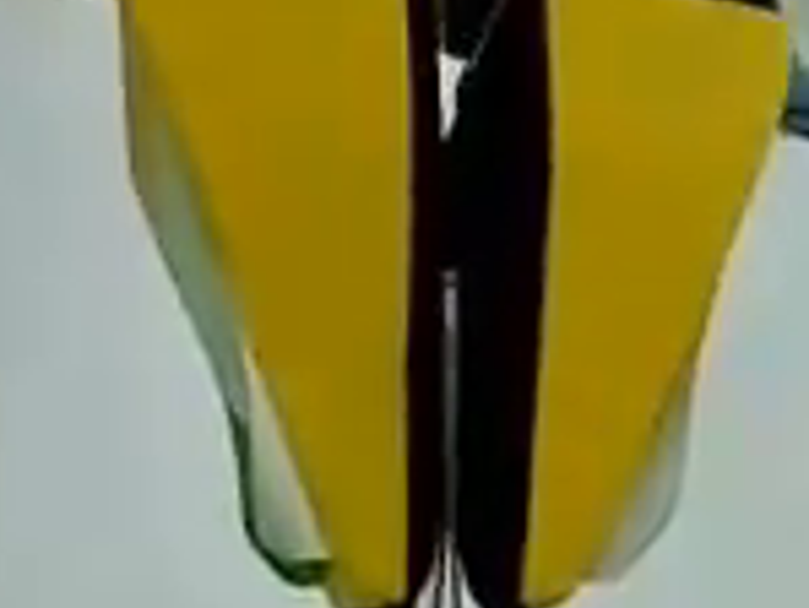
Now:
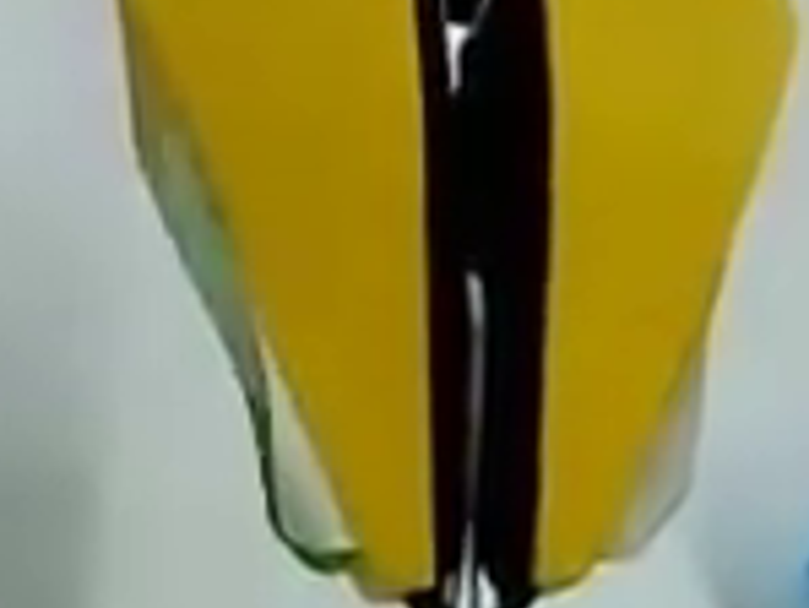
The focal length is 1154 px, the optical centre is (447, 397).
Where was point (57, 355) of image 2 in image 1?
out of view
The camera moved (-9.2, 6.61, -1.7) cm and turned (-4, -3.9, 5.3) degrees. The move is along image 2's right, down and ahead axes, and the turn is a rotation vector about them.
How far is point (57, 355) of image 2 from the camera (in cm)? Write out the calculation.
Match in image 1: out of view, so can't triangulate
Estimated depth ≈ 26.5 cm
